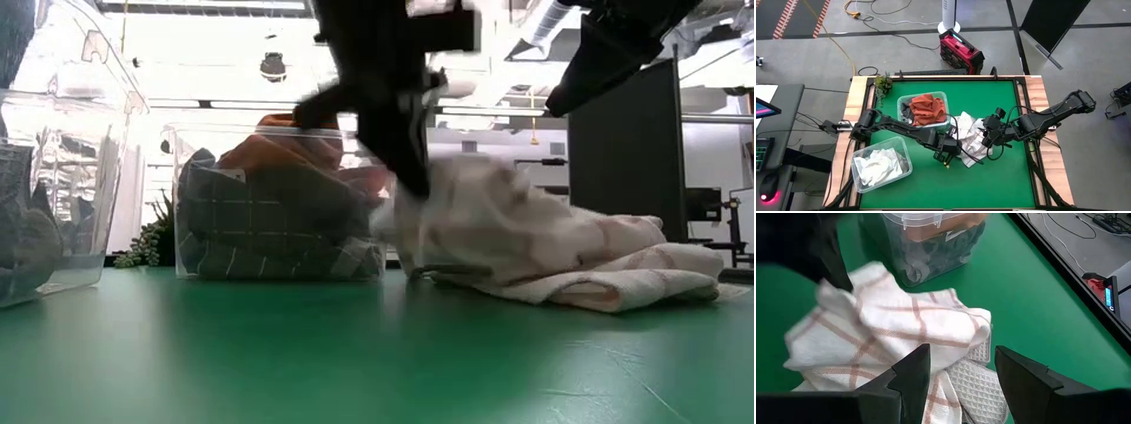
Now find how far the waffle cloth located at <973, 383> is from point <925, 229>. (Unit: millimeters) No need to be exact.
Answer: 194
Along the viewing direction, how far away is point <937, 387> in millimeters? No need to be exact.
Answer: 215
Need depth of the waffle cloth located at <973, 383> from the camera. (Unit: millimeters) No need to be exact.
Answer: 232
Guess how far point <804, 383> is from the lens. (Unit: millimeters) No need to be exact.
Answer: 223
